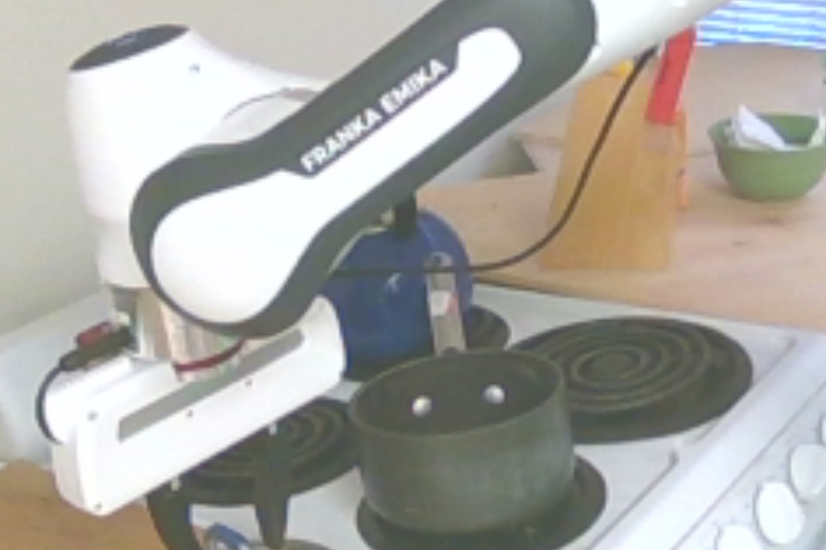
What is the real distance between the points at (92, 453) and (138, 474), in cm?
3.6
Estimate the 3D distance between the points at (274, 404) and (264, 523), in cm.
9.7
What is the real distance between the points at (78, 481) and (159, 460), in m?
0.05
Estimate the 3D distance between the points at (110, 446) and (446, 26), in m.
0.33
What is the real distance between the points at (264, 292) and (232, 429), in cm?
21.3
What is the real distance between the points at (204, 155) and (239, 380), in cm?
22.5
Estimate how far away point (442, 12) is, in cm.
61.7
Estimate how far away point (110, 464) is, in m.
0.80
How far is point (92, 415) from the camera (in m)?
0.78
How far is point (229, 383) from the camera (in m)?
0.85
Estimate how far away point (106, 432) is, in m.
0.79
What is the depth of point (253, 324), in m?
0.68
